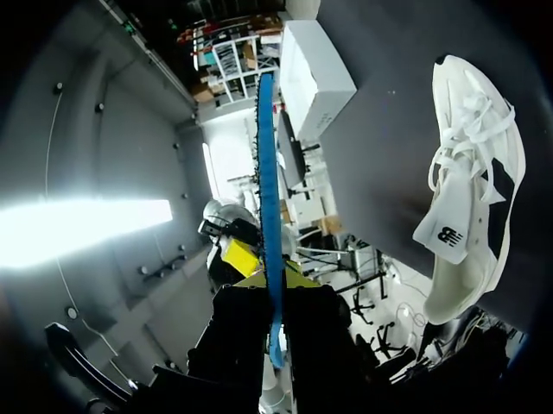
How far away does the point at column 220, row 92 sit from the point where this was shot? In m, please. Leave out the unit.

4.113

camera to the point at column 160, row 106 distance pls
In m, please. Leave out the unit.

3.188

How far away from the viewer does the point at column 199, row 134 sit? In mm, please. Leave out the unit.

4510

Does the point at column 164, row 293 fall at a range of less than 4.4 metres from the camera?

Yes.

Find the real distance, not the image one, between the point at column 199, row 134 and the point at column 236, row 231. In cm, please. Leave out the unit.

515.5

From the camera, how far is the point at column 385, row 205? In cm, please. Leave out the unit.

37.6

